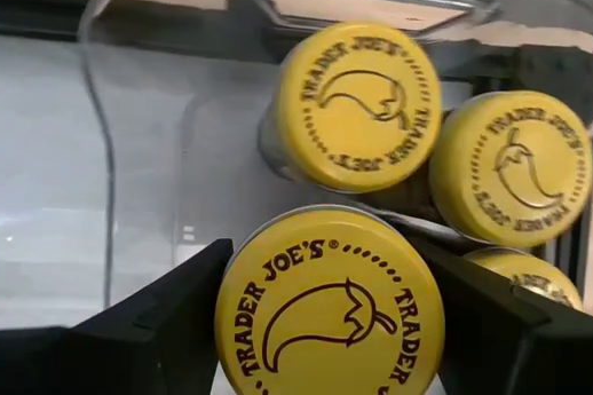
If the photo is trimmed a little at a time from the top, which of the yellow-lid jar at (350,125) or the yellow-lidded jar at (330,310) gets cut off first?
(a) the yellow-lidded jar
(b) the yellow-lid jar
(b)
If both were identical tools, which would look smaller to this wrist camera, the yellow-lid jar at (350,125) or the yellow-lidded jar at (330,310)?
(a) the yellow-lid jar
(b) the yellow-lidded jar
(a)
